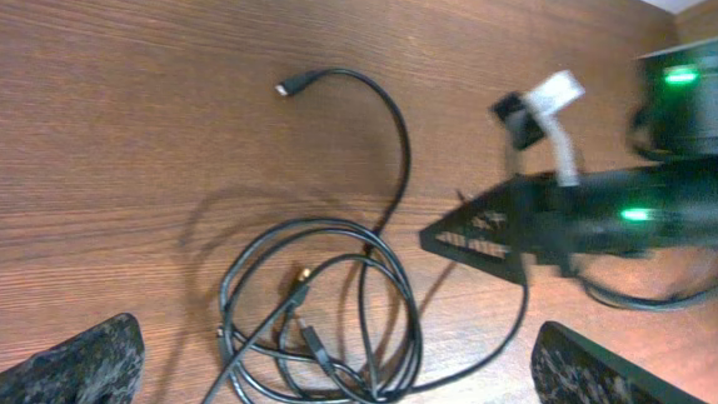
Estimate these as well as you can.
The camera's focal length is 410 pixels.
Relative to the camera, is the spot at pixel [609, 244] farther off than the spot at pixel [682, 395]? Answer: Yes.
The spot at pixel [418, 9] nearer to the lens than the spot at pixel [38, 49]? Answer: No.
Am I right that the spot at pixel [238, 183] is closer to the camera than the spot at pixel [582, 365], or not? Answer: No.
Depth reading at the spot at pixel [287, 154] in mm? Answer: Around 367 millimeters.
